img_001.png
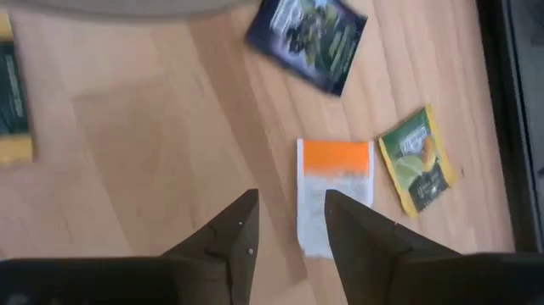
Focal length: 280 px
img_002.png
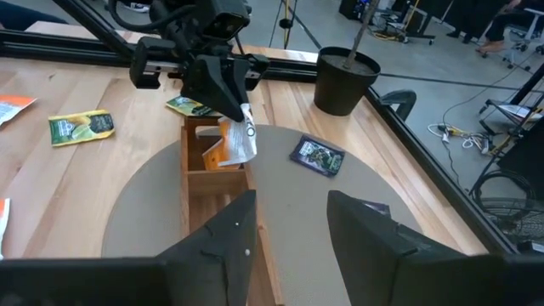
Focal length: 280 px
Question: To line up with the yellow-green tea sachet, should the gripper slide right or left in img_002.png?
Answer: left

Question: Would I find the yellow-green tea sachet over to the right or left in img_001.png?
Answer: right

